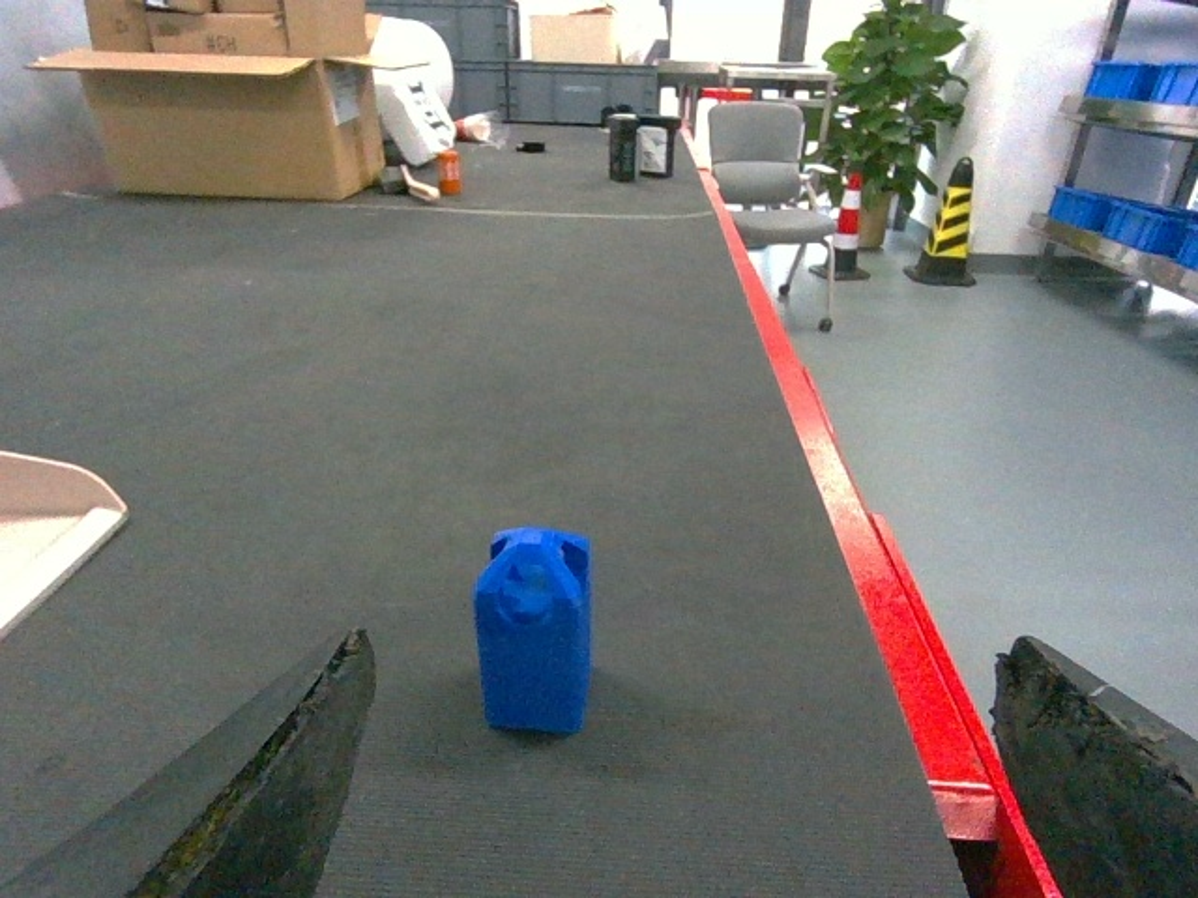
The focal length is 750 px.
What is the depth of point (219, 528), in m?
0.49
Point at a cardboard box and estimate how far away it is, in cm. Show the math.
Pixel: (176, 32)
Opposite edges: (150, 32), (285, 35)
Span in pixels = sqrt((285 - 150)**2 + (35 - 32)**2) = 135 px
True span ~ 25.5 cm
Depth = focal length * true span / span in pixels = 750 * 25.5 / 135 = 141.7 cm
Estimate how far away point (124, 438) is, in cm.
60.4
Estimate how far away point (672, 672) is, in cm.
38.7
